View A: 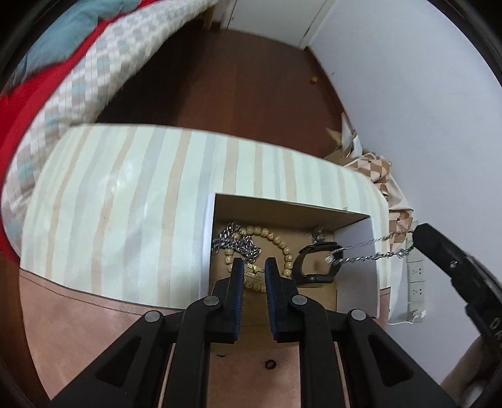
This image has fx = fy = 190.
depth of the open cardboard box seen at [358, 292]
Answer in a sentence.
The depth is 18.6 cm.
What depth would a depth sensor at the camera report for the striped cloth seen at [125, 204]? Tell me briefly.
Depth: 18.0 cm.
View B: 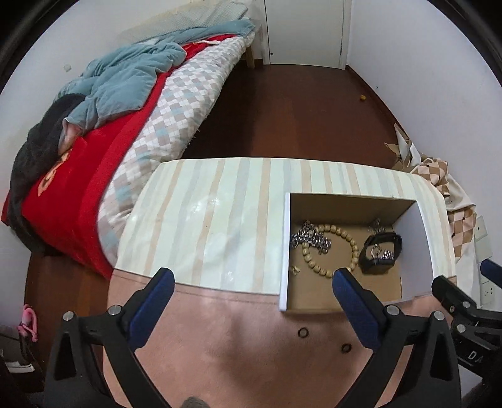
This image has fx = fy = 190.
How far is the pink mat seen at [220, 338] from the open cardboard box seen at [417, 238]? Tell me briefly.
Roughly 27.7 cm in a straight line.
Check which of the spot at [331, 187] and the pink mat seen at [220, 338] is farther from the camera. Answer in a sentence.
The more distant is the spot at [331, 187].
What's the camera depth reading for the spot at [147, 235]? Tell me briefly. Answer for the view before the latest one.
17.9 cm from the camera.
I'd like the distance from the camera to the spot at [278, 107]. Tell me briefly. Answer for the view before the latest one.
Close to 97.7 cm.
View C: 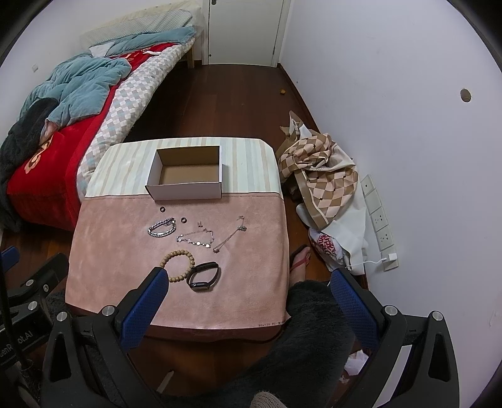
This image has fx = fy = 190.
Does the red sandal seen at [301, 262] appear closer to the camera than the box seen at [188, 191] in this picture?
No
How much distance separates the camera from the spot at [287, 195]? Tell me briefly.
Around 103.2 cm.
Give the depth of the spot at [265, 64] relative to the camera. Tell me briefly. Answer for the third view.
Around 191.9 cm.
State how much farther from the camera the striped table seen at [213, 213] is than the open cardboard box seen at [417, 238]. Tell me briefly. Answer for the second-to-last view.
Something like 10.2 cm.
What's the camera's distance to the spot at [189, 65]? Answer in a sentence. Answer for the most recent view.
I'd say 173.0 cm.
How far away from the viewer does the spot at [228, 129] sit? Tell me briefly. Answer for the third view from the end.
Roughly 81.6 cm from the viewpoint.
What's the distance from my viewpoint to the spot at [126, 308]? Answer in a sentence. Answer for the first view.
The spot at [126, 308] sits about 14.8 cm away.
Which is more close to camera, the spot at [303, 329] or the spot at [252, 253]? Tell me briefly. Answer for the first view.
Going with the spot at [303, 329].
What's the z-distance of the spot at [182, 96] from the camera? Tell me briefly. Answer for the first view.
About 80.0 cm.
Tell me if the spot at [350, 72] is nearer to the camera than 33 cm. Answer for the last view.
No
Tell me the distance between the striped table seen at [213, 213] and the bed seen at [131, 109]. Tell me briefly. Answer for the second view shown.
Around 40.8 cm, point to point.
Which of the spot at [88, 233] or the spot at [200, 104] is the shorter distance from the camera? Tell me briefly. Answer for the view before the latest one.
The spot at [88, 233], it seems.
